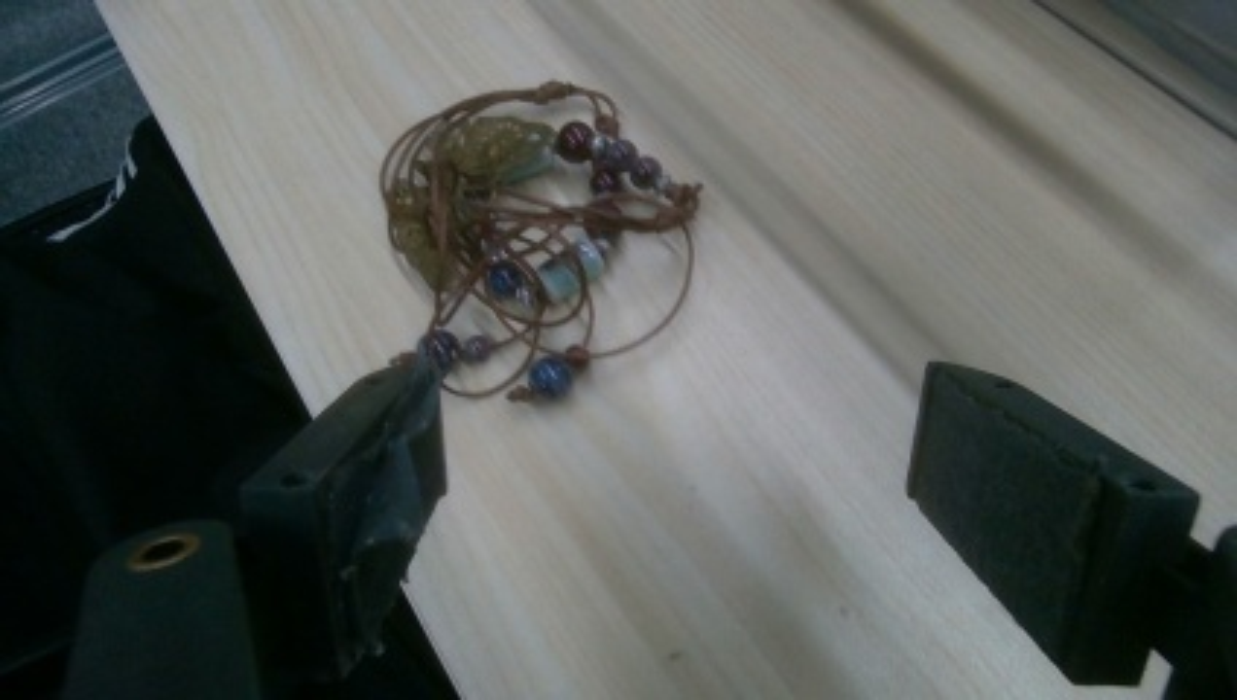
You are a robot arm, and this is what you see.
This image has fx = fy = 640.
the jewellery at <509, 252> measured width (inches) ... 2.8
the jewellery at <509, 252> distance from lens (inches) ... 5.6
